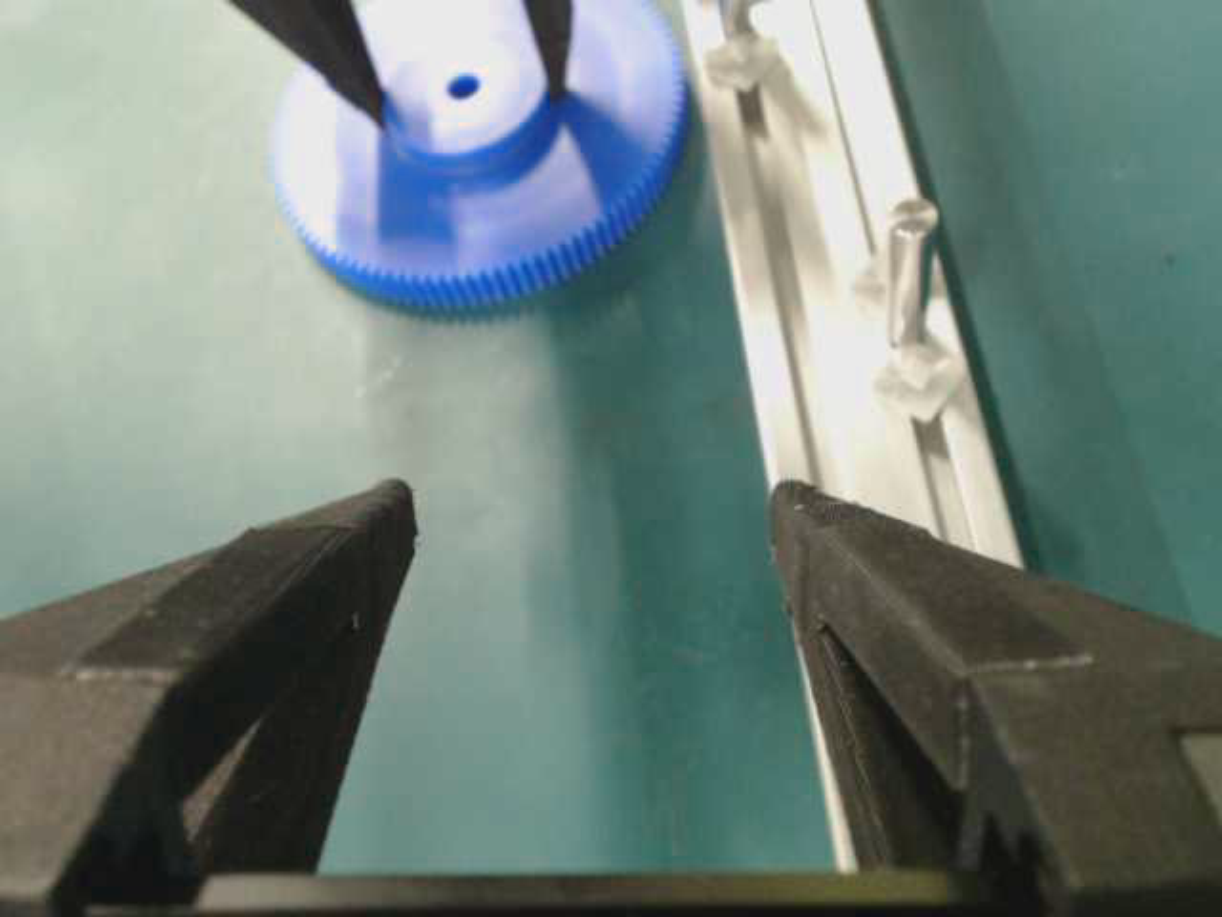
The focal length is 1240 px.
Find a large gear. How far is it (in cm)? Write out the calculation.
Position in the image: (493, 190)
Endpoints: (273, 155), (678, 155)
Size in pixels = 678 − 273 = 405 px
True size ≈ 13.9 cm
Depth = focal length × true size / size in pixels = 1240 × 13.9 / 405 = 42.6 cm
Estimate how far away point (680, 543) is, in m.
0.343
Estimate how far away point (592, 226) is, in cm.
38.4
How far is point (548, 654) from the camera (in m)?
0.336
